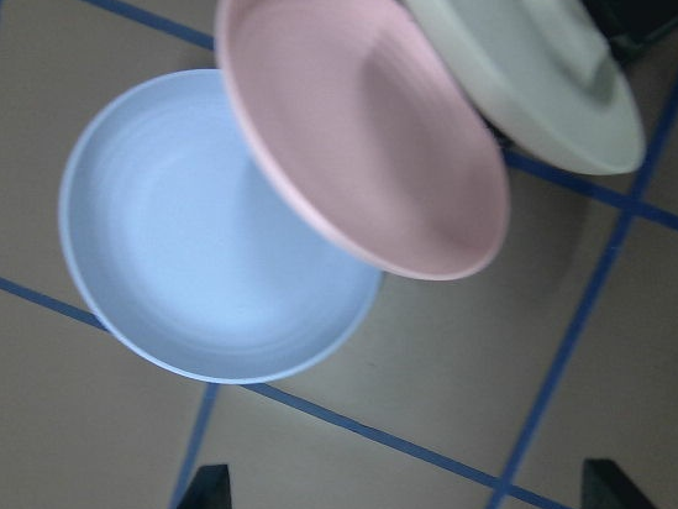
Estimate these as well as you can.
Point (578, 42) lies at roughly 0.356 m from the camera.
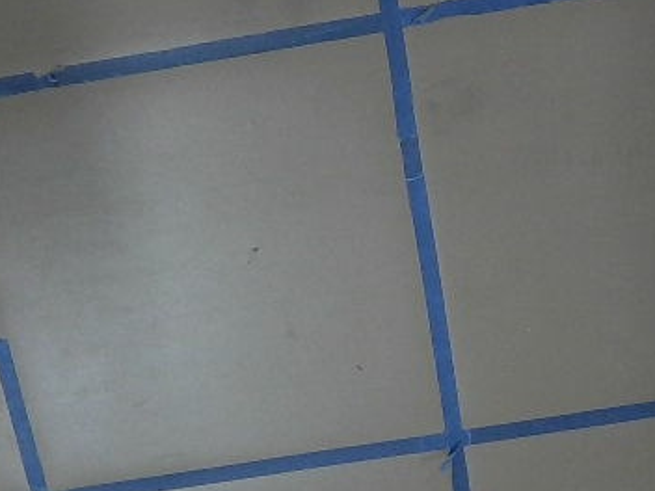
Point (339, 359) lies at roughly 0.497 m from the camera.
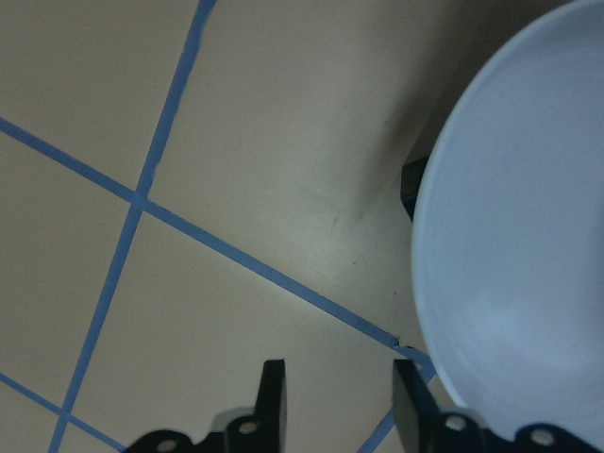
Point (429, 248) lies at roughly 0.191 m from the camera.
